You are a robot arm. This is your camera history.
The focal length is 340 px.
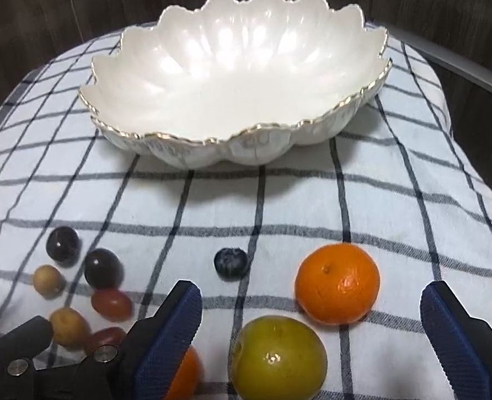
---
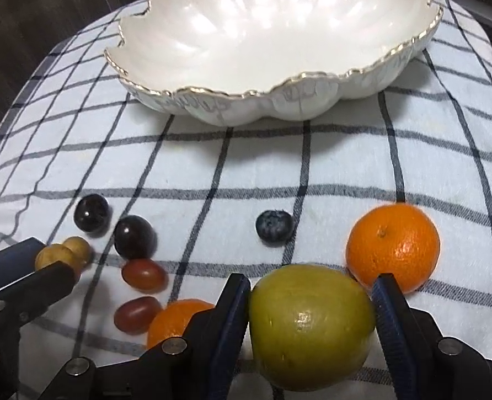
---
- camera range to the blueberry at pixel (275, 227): 186 millimeters
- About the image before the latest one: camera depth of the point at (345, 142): 273 millimeters
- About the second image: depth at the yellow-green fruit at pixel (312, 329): 92 millimeters
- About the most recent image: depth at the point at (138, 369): 69 millimeters
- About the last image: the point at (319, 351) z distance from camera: 91 millimeters
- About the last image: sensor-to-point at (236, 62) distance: 297 millimeters
